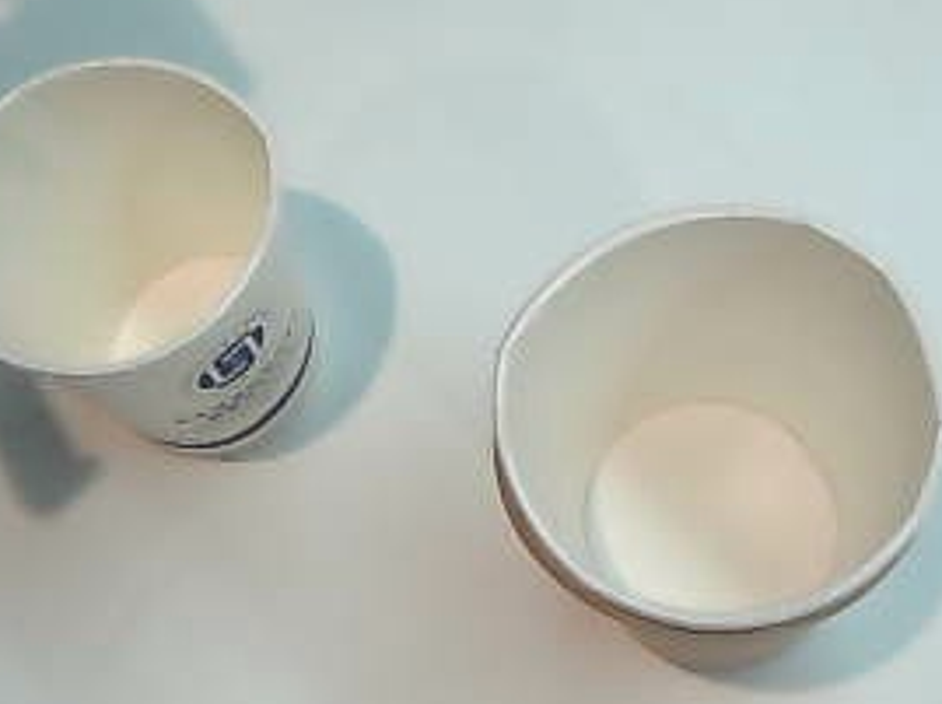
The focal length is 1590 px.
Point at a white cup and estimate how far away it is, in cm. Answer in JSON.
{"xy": [106, 243], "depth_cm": 38.1}
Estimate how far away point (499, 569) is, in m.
0.36
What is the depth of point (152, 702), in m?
0.37
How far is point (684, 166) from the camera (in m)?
0.40
